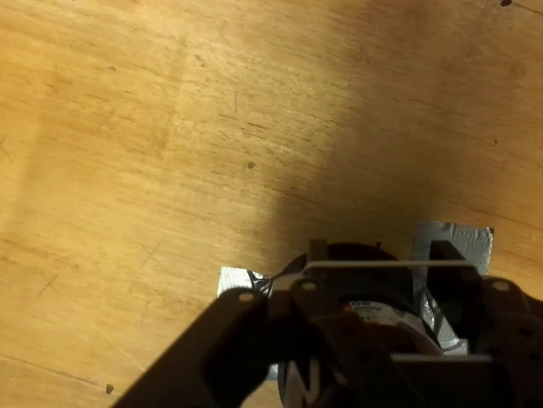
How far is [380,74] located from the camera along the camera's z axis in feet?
0.800

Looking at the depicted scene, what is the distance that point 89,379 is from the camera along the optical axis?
27.4 centimetres

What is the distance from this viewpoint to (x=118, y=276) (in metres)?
0.266

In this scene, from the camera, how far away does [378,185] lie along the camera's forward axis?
0.819ft

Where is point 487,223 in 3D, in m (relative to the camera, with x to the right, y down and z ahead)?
(0.134, 0.012, 0.247)

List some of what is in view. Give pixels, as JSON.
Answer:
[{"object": "rubber band", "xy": [366, 264]}]

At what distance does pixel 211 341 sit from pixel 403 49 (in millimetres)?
210

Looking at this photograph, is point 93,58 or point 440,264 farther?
point 93,58

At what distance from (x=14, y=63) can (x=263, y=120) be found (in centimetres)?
15.1

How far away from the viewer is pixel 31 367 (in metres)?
0.276

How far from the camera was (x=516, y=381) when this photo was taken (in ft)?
0.246

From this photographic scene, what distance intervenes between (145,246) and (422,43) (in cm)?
20.8

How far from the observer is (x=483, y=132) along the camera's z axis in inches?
9.54

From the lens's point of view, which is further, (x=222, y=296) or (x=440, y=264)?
(x=440, y=264)

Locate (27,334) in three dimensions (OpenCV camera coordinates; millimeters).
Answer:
(-153, 82, 274)

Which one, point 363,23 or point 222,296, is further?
point 363,23

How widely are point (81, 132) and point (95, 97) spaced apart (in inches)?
0.91

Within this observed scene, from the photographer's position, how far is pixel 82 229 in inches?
10.45
